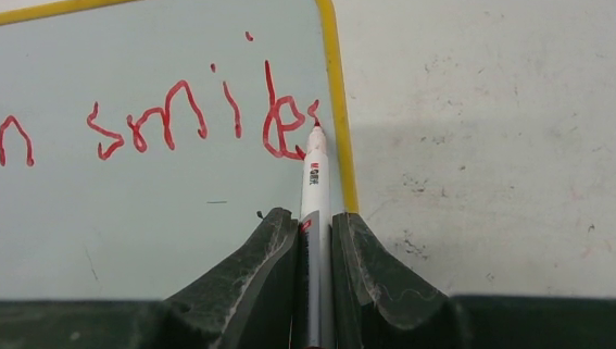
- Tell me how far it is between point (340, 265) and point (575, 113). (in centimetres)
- Approximately 37.7 cm.
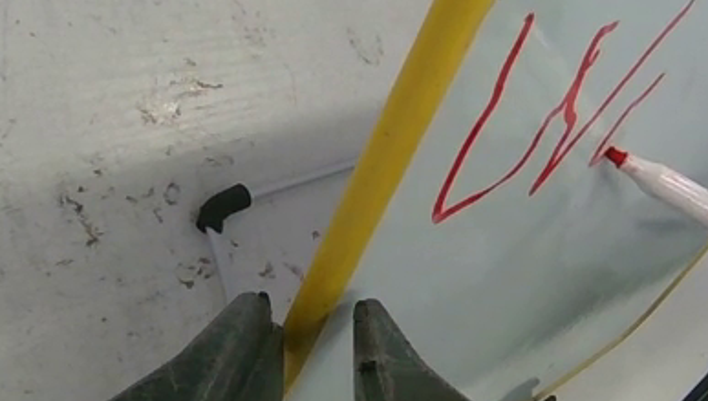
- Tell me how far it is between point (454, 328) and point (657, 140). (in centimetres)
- Approximately 7.5 cm.
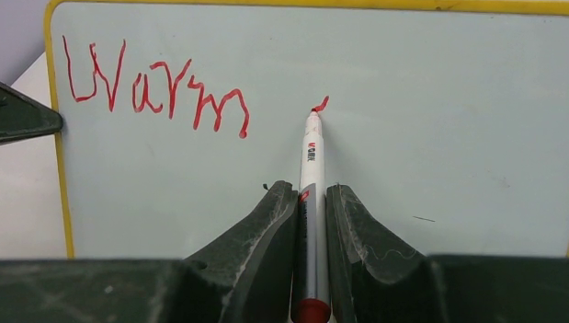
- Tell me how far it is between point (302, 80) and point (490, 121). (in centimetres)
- Approximately 9.7 cm.
